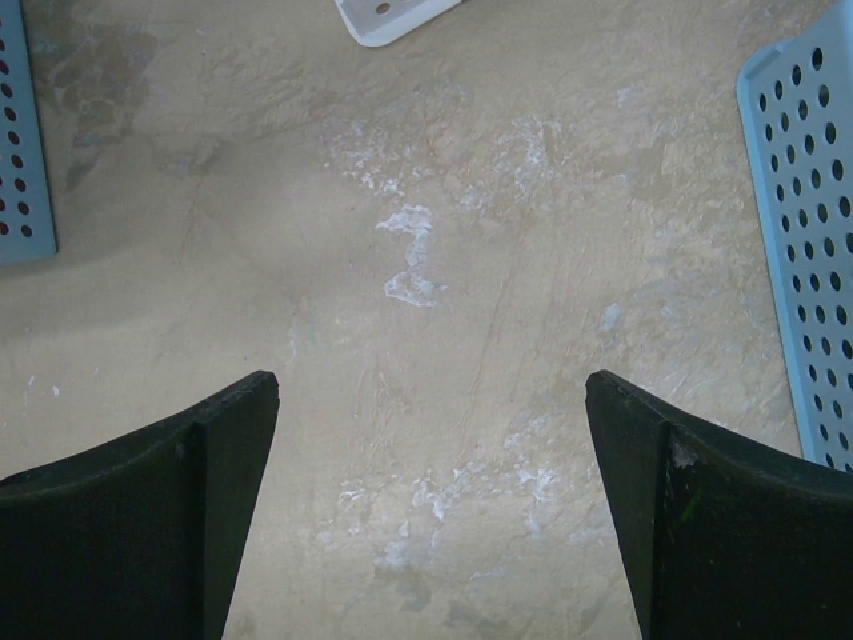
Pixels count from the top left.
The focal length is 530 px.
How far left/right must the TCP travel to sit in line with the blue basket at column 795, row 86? 0.154 m right
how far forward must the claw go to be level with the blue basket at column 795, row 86 0.135 m
